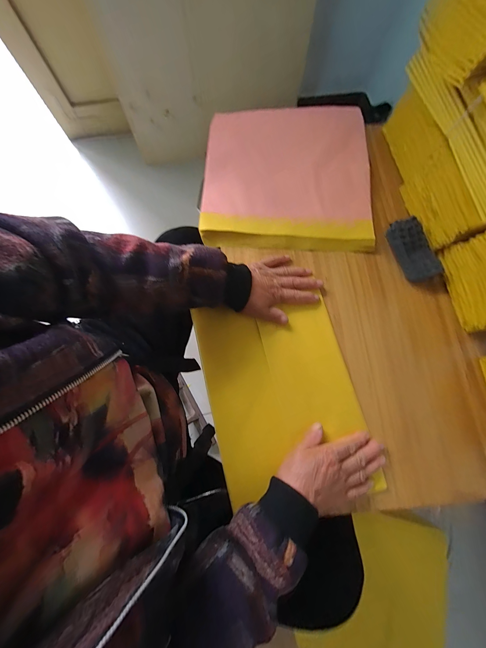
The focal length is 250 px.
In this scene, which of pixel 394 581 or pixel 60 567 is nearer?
pixel 60 567

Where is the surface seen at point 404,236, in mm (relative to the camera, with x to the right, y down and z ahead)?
(269, -145, 417)

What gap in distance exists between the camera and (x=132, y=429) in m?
0.27

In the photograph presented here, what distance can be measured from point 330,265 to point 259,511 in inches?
14.51

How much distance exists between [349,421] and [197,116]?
3.604ft

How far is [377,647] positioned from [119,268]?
1.01 metres

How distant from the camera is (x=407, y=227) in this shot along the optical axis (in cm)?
41.7

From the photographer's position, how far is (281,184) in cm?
45.4

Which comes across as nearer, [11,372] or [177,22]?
[11,372]

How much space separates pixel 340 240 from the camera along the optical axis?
1.403 feet

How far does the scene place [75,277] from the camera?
252 millimetres

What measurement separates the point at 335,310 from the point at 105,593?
39.4cm

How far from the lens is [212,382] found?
0.39m

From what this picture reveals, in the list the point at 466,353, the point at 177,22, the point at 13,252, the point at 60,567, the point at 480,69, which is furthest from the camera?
the point at 177,22

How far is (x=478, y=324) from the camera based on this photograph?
14.64 inches

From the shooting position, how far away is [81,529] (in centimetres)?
17.9

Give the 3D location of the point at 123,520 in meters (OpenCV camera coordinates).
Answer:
(-0.099, 0.163, 0.208)

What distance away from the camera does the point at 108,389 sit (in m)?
0.24

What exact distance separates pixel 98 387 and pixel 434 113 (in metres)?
0.60

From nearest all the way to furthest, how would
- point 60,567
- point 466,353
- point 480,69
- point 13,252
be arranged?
1. point 60,567
2. point 13,252
3. point 480,69
4. point 466,353

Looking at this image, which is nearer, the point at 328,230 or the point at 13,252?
the point at 13,252

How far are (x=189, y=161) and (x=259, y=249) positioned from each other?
90.0 cm

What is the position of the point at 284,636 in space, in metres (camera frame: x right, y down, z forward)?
(0.113, 0.843, 0.677)
